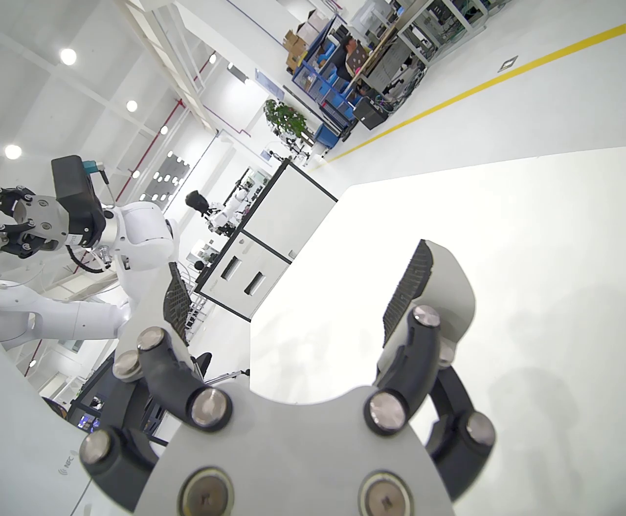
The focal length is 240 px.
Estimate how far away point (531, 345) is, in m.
0.169
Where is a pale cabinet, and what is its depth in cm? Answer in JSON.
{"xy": [298, 200], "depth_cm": 102.5}
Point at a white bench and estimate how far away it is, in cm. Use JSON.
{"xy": [513, 220], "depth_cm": 24.5}
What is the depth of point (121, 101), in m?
3.790
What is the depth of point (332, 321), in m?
0.421
